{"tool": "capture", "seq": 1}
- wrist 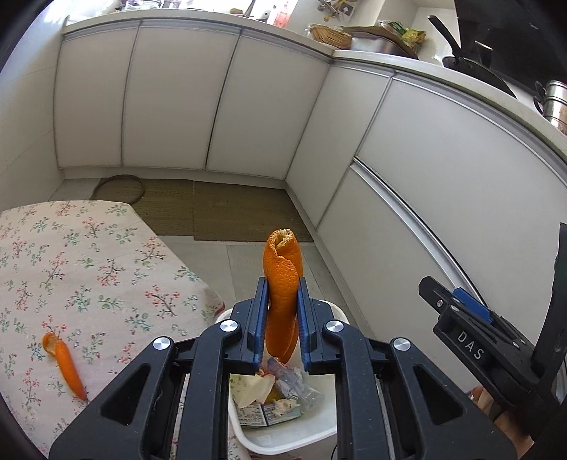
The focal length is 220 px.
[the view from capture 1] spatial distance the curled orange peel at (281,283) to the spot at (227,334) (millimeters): 42
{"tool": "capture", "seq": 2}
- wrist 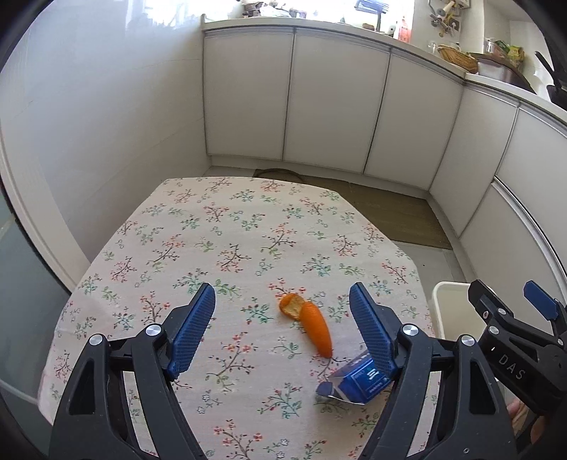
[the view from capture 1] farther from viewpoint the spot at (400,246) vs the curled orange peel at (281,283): spot at (400,246)
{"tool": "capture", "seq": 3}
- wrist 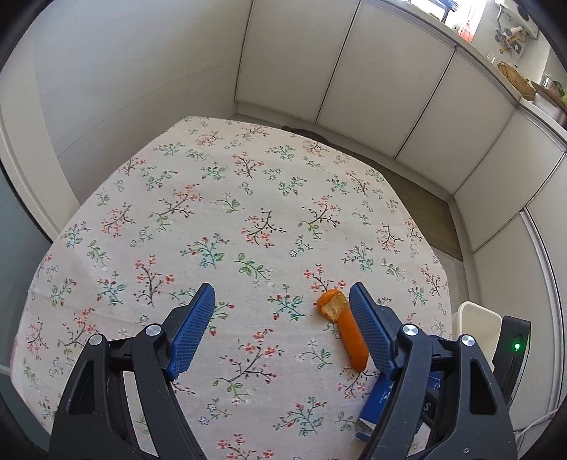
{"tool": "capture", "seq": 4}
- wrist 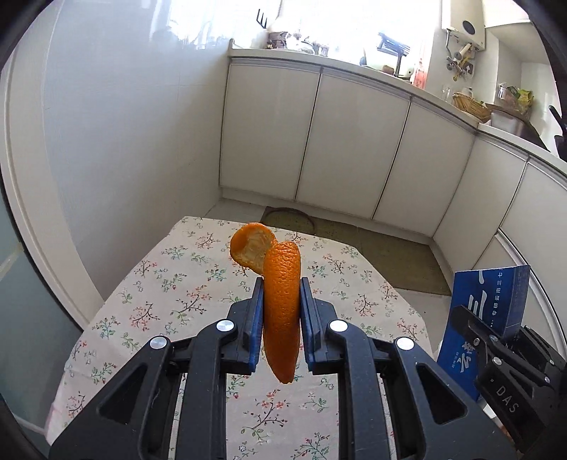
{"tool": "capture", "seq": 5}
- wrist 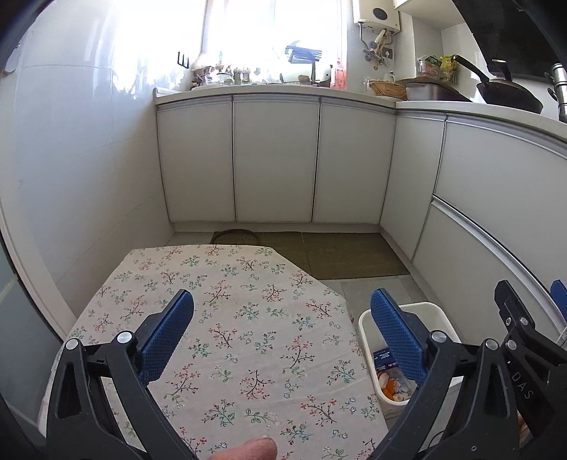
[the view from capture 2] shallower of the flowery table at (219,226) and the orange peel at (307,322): orange peel
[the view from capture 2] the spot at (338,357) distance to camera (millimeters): 242
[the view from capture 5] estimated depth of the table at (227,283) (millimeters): 478
